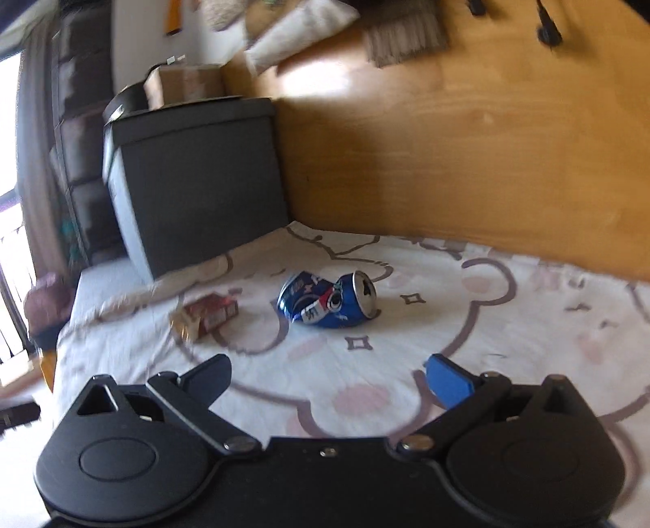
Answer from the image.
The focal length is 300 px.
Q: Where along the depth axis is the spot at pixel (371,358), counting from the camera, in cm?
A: 28.2 cm
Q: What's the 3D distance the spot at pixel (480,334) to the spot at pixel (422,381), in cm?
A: 8.8 cm
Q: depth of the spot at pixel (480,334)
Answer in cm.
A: 27.7 cm
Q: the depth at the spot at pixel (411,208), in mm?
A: 493 mm
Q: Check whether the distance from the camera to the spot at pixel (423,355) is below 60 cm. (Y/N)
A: Y
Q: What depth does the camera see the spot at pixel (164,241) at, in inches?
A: 20.6 in
